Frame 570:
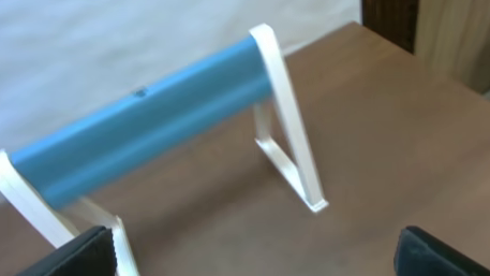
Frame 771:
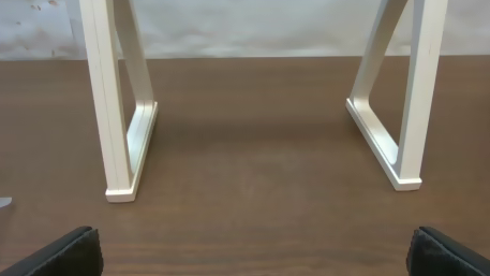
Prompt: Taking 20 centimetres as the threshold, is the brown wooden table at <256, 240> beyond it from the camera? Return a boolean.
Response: true

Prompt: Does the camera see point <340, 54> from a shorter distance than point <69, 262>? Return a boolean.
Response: false

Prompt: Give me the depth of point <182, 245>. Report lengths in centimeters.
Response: 30.6 centimetres from the camera.

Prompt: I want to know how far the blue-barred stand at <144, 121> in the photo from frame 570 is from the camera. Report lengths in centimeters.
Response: About 35.8 centimetres from the camera.

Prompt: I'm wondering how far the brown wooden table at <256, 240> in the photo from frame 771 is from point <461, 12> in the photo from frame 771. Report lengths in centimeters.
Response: Around 58.6 centimetres.

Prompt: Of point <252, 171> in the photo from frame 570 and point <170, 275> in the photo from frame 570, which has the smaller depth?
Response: Point <170, 275> in the photo from frame 570 is the nearer one.

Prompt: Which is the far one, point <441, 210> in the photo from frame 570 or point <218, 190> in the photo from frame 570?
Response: Point <218, 190> in the photo from frame 570 sits farther back.

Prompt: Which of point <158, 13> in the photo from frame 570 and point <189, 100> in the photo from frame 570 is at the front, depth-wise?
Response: Point <189, 100> in the photo from frame 570.

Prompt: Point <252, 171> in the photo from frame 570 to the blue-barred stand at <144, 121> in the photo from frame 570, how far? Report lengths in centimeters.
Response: Around 27.7 centimetres, point to point.

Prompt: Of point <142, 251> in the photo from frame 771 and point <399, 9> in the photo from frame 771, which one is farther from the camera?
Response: I'd go with point <399, 9> in the photo from frame 771.

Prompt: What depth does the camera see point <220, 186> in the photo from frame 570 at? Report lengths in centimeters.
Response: Roughly 59.3 centimetres.

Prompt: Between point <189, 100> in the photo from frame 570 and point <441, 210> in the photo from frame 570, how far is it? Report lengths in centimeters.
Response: Best guess: 38.3 centimetres.

